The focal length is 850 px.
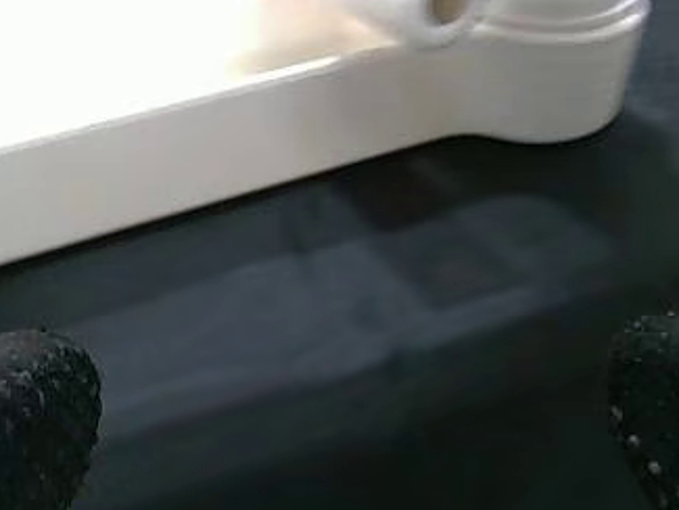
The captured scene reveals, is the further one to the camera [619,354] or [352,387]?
[352,387]

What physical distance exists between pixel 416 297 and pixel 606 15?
100 mm

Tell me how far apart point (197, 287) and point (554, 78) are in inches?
4.70

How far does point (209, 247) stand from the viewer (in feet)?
0.76

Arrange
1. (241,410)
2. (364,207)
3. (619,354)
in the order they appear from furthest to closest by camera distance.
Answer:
1. (364,207)
2. (241,410)
3. (619,354)

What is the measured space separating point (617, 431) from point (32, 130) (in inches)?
6.87

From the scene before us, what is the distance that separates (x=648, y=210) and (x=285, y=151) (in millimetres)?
103

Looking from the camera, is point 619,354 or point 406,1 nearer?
point 619,354

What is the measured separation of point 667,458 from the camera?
0.09 m

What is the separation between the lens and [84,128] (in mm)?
224

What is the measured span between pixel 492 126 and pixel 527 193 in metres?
0.03

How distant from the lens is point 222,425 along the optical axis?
195mm

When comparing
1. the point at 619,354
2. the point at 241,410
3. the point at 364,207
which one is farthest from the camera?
the point at 364,207

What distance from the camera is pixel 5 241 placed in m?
0.23

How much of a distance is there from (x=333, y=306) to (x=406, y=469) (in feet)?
0.15

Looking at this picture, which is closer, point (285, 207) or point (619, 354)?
point (619, 354)

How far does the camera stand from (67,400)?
0.09m

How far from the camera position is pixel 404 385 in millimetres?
202

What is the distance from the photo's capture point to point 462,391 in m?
0.21

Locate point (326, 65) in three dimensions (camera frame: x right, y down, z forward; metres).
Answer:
(-0.004, -0.053, 0.236)

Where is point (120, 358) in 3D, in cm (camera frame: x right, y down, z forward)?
(-5.4, 2.5, 20.0)

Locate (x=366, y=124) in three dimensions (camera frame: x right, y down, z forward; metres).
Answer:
(0.007, -0.039, 0.250)

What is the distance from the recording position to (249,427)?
196mm
